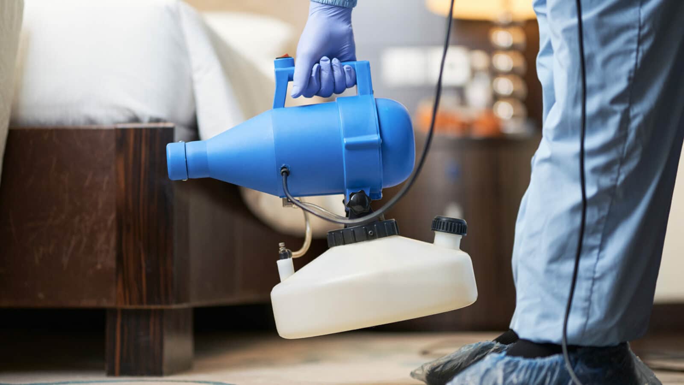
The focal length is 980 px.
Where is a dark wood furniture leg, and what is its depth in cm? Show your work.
Pixel: (148, 341)
Opposite edges: (107, 345), (192, 338)
Apparent size = √((192 - 107)² + (345 - 338)²) = 85 px
Physical size ≈ 15.7 cm
Distance = focal length · physical size / apparent size = 980 · 15.7 / 85 = 181.0 cm
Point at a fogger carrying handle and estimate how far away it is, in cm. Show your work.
Pixel: (289, 72)
Opposite edges: (275, 80), (370, 75)
Apparent size = √((370 - 275)² + (80 - 75)²) = 95 px
Physical size ≈ 13.6 cm
Distance = focal length · physical size / apparent size = 980 · 13.6 / 95 = 140.3 cm
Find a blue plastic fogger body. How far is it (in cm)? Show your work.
Pixel: (308, 144)
Opposite edges: (168, 160), (412, 134)
Apparent size = √((412 - 168)² + (160 - 134)²) = 245 px
Physical size ≈ 34.2 cm
Distance = focal length · physical size / apparent size = 980 · 34.2 / 245 = 136.8 cm
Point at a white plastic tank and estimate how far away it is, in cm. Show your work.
Pixel: (375, 280)
Opposite edges: (273, 307), (468, 257)
Apparent size = √((468 - 273)² + (307 - 257)²) = 201 px
Physical size ≈ 27.0 cm
Distance = focal length · physical size / apparent size = 980 · 27.0 / 201 = 131.6 cm
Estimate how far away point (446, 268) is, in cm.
130.9
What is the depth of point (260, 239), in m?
2.23
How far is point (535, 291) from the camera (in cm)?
131.3
